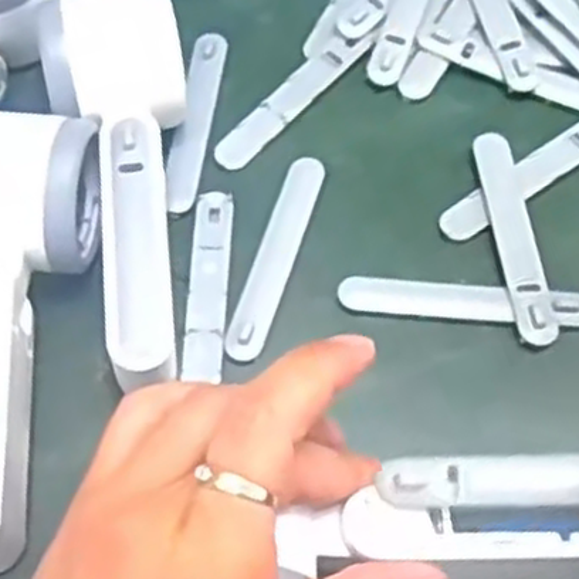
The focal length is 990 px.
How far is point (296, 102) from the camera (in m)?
0.423
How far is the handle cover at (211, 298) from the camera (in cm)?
38.6
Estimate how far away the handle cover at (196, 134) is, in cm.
42.2
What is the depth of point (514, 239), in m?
0.384
